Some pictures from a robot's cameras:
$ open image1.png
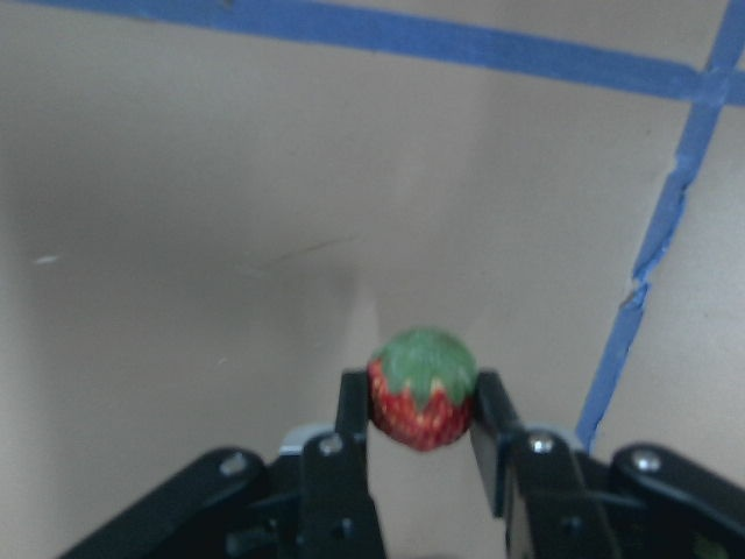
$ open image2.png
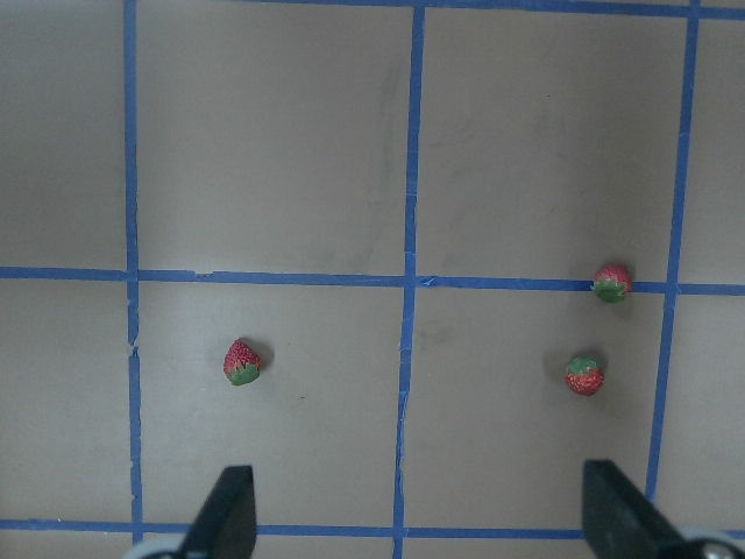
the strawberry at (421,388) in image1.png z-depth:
13.9 cm.
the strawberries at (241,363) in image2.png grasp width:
3.3 cm.
